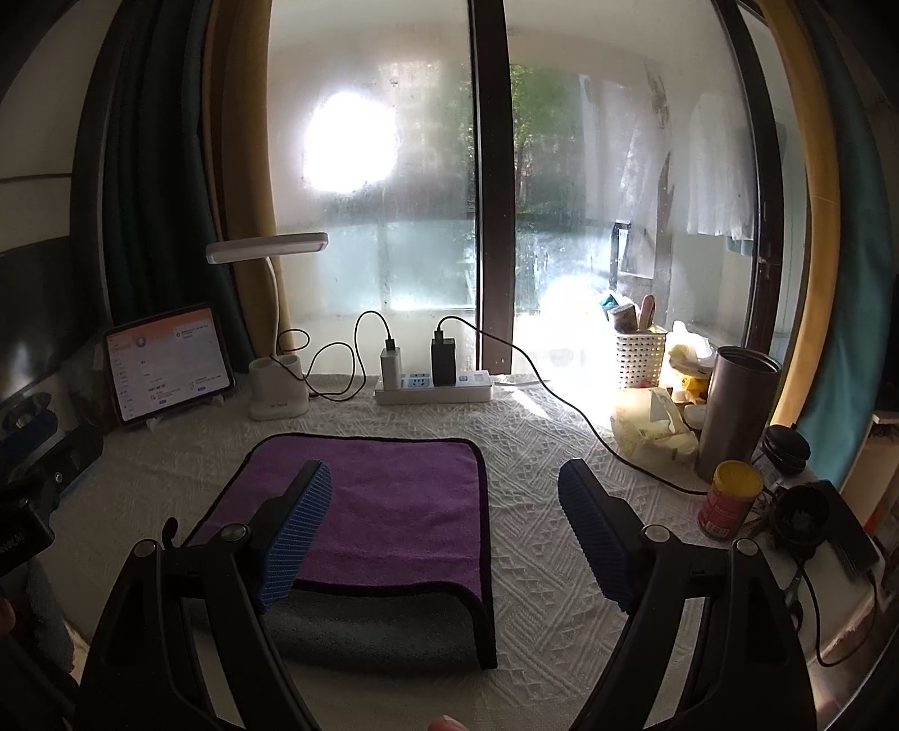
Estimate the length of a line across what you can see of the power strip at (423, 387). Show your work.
Actual span ~ 18.7 cm
Edge pixels: (374, 389), (492, 386)
Span in pixels = sqrt((492 - 374)**2 + (389 - 386)**2) = 118 px
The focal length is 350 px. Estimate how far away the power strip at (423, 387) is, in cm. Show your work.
Depth = focal length * actual span / span in pixels = 350 * 18.7 / 118 = 55.5 cm
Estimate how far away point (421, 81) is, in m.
0.542
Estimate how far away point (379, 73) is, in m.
0.529
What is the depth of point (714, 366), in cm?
29.7
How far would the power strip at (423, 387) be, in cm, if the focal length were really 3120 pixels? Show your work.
Depth = focal length * actual span / span in pixels = 3120 * 18.7 / 118 = 494.4 cm
